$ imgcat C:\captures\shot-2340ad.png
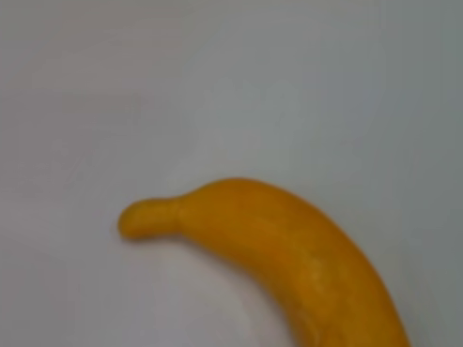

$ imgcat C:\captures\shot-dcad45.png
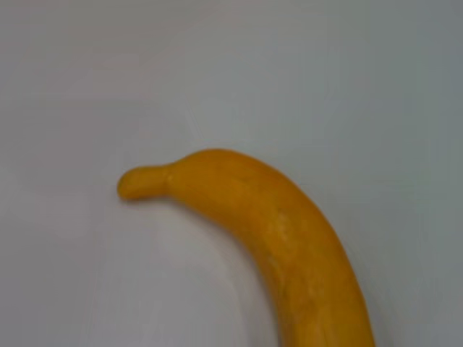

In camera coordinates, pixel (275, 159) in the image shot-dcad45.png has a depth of 29.3 centimeters.
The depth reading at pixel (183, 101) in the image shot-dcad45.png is 30.8 centimeters.
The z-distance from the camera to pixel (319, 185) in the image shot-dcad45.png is 28.7 centimeters.
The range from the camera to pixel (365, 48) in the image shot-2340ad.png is 32.5 centimeters.
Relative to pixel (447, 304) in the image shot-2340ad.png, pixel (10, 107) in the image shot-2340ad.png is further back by 4.5 centimeters.
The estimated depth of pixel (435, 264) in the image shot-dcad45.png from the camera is 26.8 centimeters.
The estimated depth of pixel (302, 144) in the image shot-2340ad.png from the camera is 30.3 centimeters.
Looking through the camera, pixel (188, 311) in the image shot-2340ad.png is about 27.8 centimeters away.
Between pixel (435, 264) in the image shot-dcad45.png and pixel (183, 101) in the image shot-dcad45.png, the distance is 19.4 centimeters.
